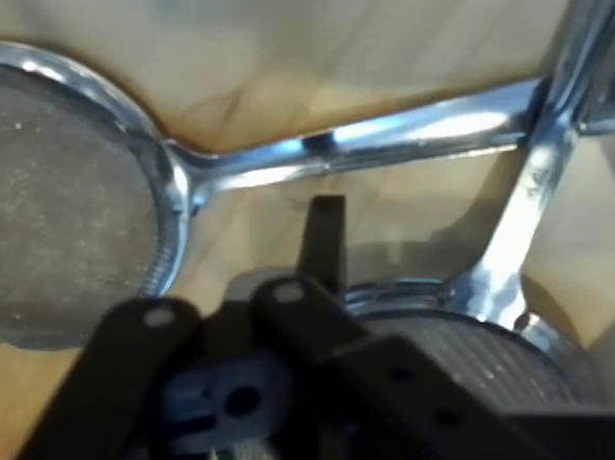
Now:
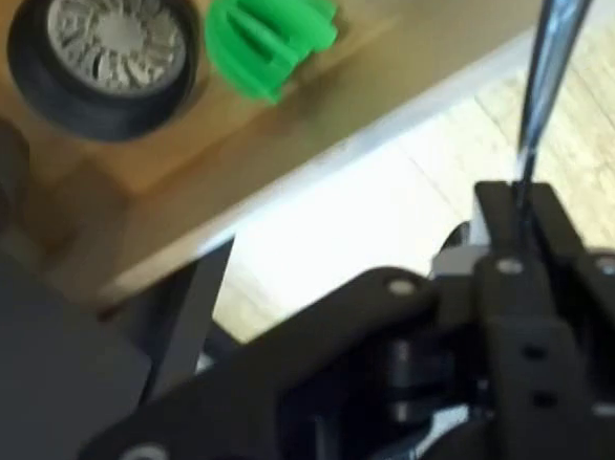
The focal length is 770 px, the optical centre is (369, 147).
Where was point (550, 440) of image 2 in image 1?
on the gripper
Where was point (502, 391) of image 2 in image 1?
on the gripper
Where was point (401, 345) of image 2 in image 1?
on the gripper
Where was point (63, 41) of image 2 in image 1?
out of view
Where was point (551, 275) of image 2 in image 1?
on the gripper
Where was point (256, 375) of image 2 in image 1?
on the gripper
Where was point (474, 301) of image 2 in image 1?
on the gripper
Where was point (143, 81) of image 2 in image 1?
out of view
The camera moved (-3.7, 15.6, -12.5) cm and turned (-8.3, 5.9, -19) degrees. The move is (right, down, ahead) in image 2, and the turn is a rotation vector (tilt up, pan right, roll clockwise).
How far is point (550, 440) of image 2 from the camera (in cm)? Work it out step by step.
Match in image 1: it moves with the camera, so can't triangulate
Depth ≈ 8.1 cm
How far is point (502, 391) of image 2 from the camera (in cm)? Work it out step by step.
Match in image 1: it moves with the camera, so can't triangulate
Depth ≈ 9.0 cm
